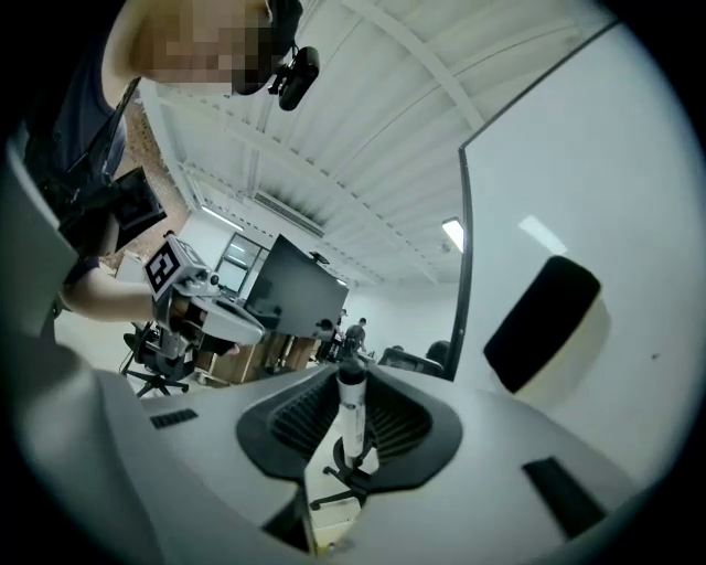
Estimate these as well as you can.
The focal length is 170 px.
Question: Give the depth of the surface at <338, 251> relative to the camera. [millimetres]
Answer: Around 4244 mm.

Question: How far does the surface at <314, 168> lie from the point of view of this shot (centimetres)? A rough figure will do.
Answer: The surface at <314, 168> sits about 196 cm away.

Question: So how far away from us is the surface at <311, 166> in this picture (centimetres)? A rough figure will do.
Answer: Around 194 cm.

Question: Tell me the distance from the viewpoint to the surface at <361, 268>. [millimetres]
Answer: About 4624 mm from the camera.

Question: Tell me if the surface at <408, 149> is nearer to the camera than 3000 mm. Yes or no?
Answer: yes

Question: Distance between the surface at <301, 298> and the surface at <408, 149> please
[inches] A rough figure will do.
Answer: approx 72 in

